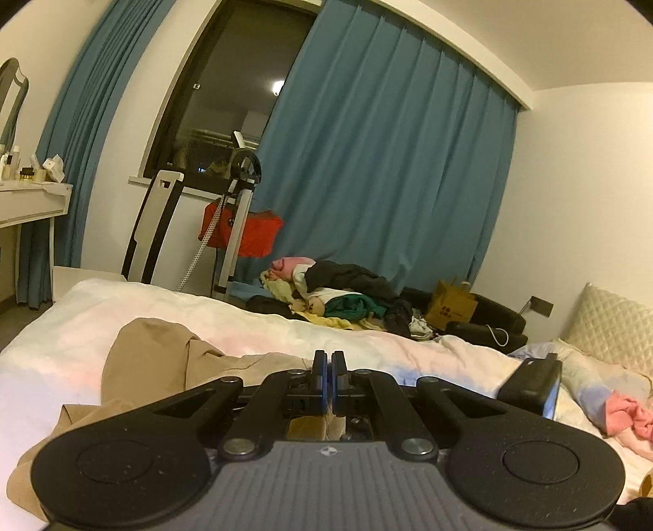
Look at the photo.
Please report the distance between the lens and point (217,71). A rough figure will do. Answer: Close to 1.5 m.
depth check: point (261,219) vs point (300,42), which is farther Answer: Farther: point (300,42)
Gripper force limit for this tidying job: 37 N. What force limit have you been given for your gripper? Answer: 37 N
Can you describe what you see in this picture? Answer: Your black gripper is in front of a bed with rumpled light bedding and a tan garment, with a pile of clothes beyond it and a window, curtains and white walls behind.
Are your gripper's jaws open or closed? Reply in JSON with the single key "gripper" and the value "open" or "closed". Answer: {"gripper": "closed"}
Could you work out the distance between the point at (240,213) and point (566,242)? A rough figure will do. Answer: That's roughly 1.9 m.
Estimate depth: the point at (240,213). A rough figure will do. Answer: The camera is 1.2 m from the point at (240,213).
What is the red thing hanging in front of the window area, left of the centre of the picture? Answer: a red bag
